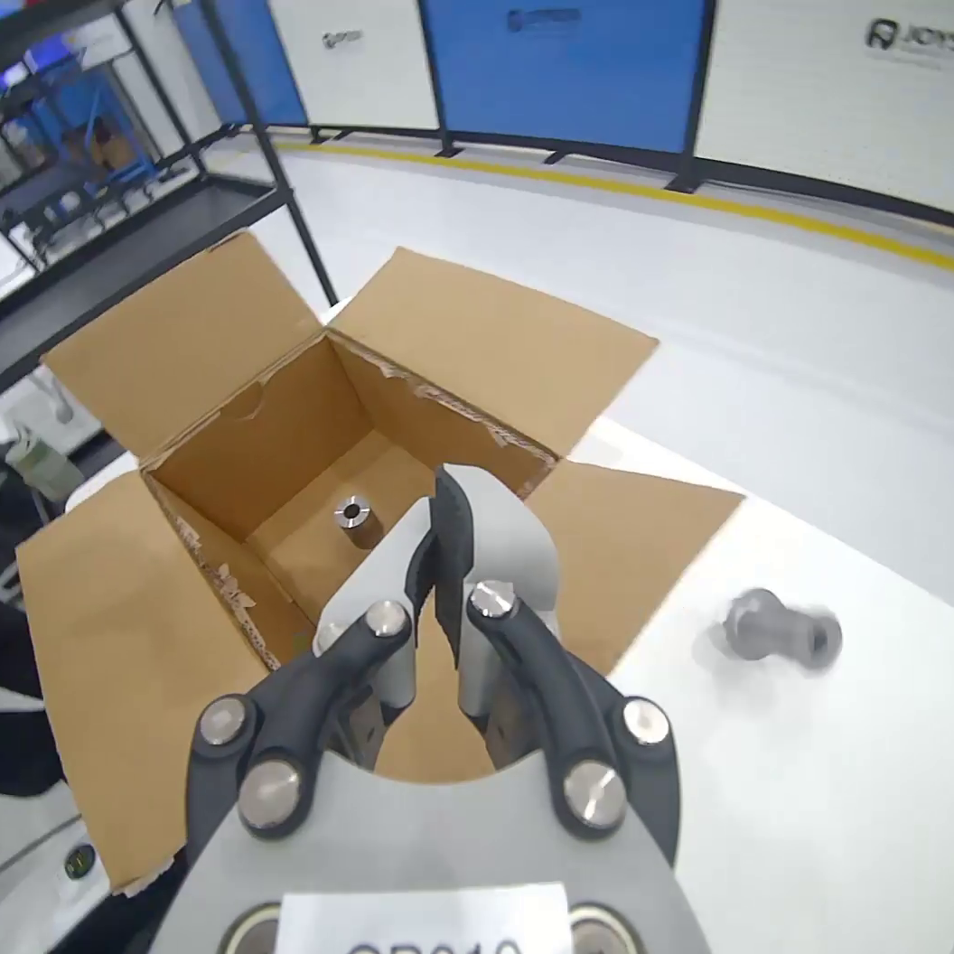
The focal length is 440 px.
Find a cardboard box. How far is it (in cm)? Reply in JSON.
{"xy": [185, 360], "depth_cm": 40.0}
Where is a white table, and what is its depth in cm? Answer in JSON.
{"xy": [836, 770], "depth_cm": 29.8}
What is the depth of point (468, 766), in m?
0.179
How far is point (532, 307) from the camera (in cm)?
37.8
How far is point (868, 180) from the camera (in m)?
1.491
